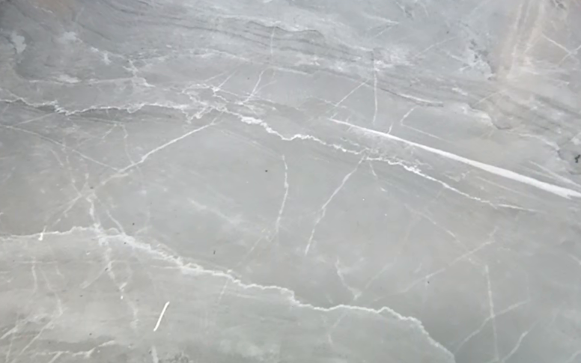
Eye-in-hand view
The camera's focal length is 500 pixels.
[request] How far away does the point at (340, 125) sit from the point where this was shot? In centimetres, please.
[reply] The depth is 26.9 cm.
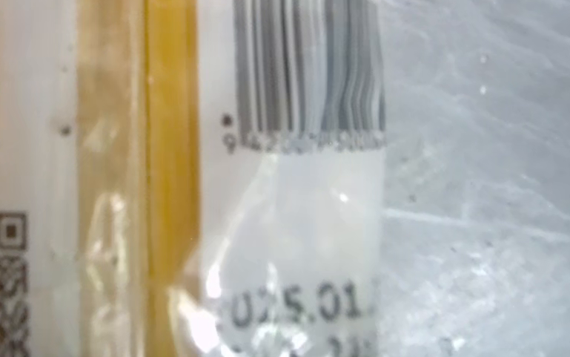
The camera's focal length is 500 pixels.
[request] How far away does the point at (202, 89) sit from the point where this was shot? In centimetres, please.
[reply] The depth is 6.6 cm.
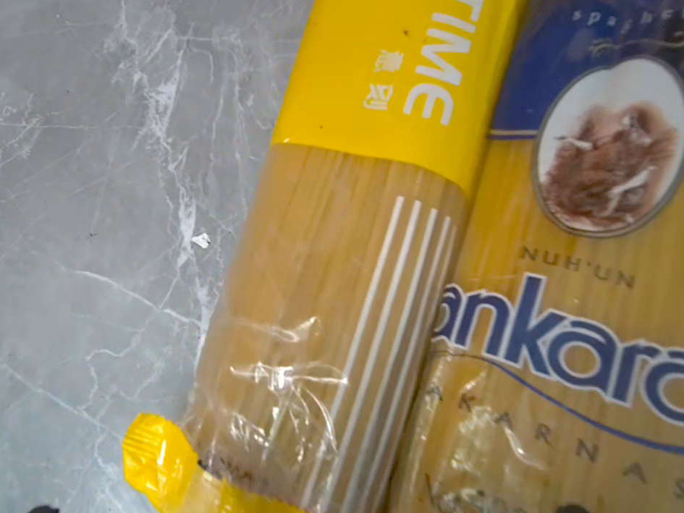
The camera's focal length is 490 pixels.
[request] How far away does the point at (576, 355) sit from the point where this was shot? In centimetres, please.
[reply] The depth is 13.0 cm.
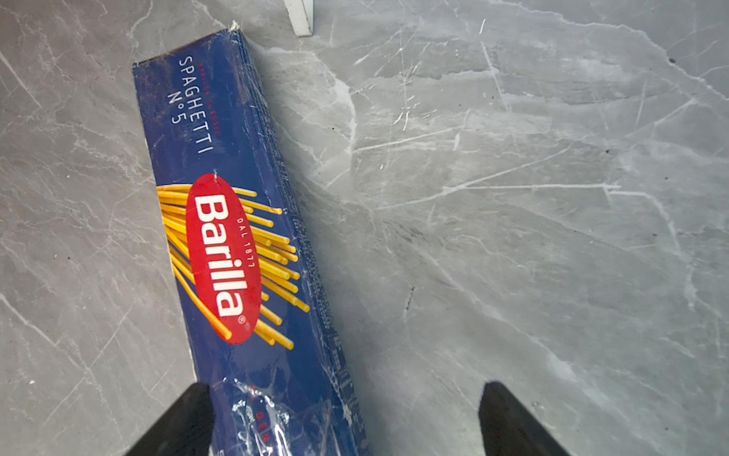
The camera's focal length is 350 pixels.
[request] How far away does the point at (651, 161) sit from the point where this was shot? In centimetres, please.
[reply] The depth is 20.7 cm.
